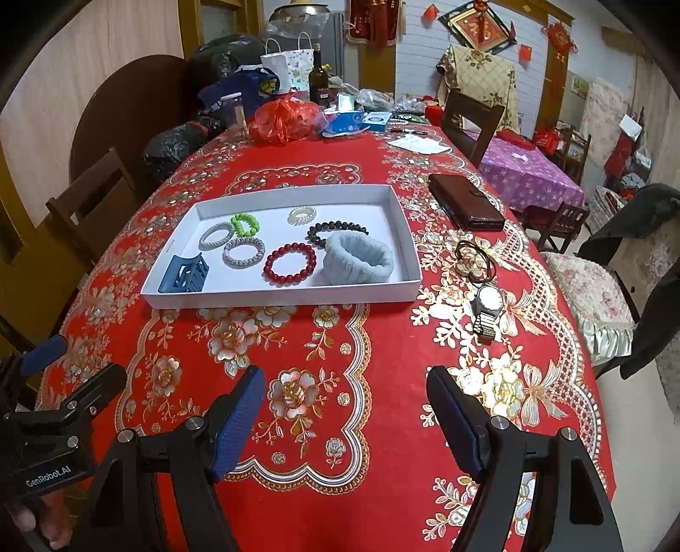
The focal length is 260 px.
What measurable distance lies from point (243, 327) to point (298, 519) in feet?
0.651

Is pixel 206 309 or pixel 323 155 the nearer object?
pixel 206 309

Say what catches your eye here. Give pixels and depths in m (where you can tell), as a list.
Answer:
- green bead bracelet (244, 224)
- pale blue scrunchie (359, 258)
- brown wallet (465, 201): 0.379 m
- white tray (407, 251): 0.307 m
- draped chair (628, 271)
- red plastic bag (284, 121): 0.613 m

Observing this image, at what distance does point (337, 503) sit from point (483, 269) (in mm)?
312

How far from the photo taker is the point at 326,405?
21.5cm

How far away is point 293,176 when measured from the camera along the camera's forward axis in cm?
49.0

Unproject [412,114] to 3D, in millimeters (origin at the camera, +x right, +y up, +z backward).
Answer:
(285, 759, -839)

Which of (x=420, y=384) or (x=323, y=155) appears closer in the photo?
(x=420, y=384)

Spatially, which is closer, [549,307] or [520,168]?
[549,307]

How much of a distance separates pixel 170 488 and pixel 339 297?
262mm

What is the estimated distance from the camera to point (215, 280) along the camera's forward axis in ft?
1.014

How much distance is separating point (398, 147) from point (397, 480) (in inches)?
27.62

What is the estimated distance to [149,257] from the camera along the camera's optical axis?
1.169 feet

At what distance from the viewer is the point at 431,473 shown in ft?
0.564

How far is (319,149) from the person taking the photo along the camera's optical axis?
1.931ft

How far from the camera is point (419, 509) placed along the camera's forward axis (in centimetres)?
15.3

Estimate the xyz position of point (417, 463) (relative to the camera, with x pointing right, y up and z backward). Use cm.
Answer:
(6.1, -13.2, -17.9)

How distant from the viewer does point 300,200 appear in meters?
0.398
